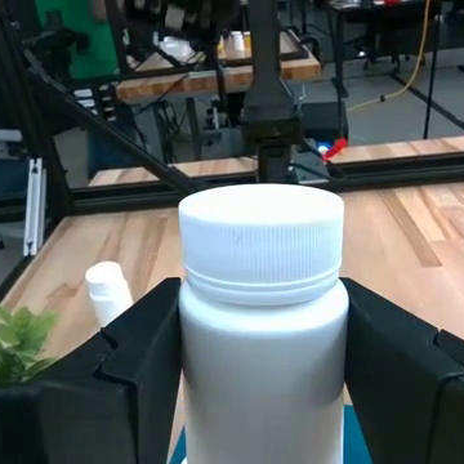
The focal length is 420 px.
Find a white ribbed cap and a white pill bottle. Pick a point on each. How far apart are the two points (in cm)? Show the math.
White ribbed cap: pixel (262, 230), depth ≈ 7.4 cm
White pill bottle: pixel (264, 302), depth ≈ 7.7 cm
Offset across the image ≈ 1.3 cm
Depth offset = 7.7 - 7.4 = 0.3 cm
Straight-line distance = √(offset across the image² + depth offset²) = √(1.3² + 0.3²) = 1.3 cm
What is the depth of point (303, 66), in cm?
146.1
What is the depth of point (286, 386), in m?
0.080
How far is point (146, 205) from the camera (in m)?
0.689
